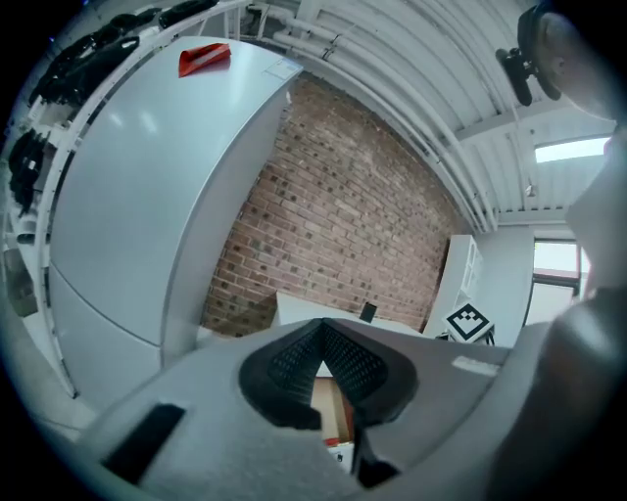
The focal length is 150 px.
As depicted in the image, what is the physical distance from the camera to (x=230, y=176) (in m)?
0.363

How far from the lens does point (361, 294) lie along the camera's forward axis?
113.3 centimetres

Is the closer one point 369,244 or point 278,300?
point 278,300

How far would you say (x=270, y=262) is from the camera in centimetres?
88.6

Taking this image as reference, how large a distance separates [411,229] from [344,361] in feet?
5.138

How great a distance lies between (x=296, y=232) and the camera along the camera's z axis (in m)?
0.936

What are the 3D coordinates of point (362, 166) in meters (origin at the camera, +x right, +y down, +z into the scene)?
(0.357, -0.660, 1.100)

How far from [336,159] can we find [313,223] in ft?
1.769

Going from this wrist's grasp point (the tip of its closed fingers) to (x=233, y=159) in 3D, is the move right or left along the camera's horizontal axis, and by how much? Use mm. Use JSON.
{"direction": "left", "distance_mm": 226}

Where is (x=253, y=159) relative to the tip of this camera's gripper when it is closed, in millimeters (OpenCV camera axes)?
(-266, -394, 389)

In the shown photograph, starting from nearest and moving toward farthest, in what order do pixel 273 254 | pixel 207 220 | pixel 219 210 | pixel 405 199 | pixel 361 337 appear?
1. pixel 361 337
2. pixel 207 220
3. pixel 219 210
4. pixel 273 254
5. pixel 405 199

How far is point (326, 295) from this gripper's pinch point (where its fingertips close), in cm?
96.4

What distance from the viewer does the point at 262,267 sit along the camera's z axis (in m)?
0.867

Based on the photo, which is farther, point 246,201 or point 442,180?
point 442,180

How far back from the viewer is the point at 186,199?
22.5cm

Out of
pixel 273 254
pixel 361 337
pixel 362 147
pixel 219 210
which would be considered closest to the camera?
pixel 361 337

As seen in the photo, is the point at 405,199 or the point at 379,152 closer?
the point at 379,152

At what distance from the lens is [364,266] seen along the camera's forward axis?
1135 mm

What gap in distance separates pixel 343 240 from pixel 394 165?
93.1 cm

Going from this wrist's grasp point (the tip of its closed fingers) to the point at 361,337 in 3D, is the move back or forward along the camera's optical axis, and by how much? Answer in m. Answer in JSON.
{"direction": "back", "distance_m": 0.033}

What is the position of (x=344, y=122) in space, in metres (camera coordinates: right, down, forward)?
(0.212, -1.062, 1.030)

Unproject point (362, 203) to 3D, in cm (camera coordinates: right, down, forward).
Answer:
(34.2, -34.6, 110.8)

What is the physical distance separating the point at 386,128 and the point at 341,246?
1.336 m

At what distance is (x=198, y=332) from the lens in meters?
0.687

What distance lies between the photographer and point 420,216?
1380mm

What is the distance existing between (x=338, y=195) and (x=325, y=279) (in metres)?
0.612

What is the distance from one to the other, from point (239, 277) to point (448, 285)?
2098mm
